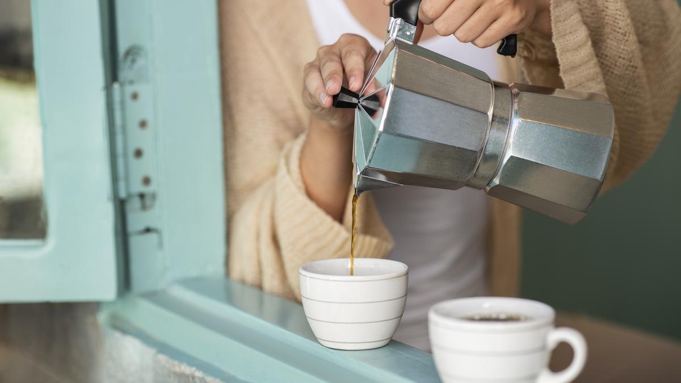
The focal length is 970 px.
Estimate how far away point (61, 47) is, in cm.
93.8
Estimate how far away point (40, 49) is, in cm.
93.6
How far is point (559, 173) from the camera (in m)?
0.717
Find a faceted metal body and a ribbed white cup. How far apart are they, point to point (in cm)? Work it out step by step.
Faceted metal body: at (480, 135), depth ≈ 70.1 cm
Ribbed white cup: at (354, 301), depth ≈ 72.2 cm
Offset across the image ≈ 15.2 cm
Depth offset = 72.2 - 70.1 = 2.1 cm
Total distance = √(offset across the image² + depth offset²) = √(15.2² + 2.1²) = 15.3 cm
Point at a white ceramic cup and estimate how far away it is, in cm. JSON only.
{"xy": [499, 342], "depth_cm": 62.3}
